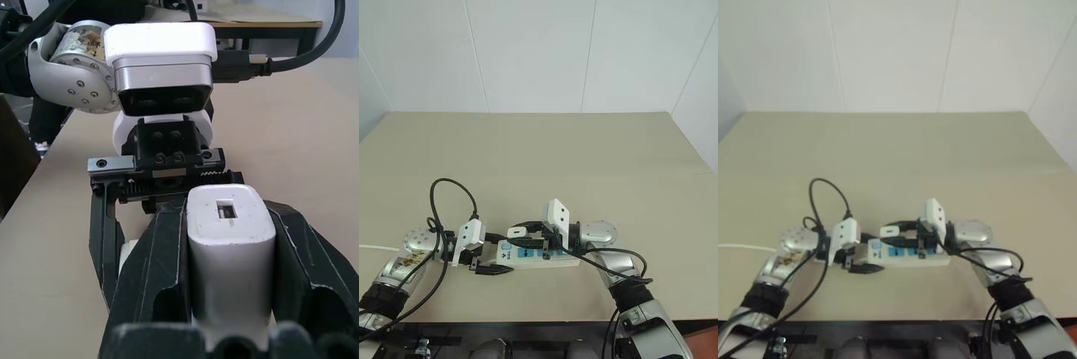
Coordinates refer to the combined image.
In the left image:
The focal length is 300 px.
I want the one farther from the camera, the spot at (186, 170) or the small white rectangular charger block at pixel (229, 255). That would be the spot at (186, 170).
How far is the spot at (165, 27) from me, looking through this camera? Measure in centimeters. Depth: 12.1 cm.
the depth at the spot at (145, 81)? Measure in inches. 4.8 in from the camera.
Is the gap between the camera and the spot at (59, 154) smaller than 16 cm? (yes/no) No.
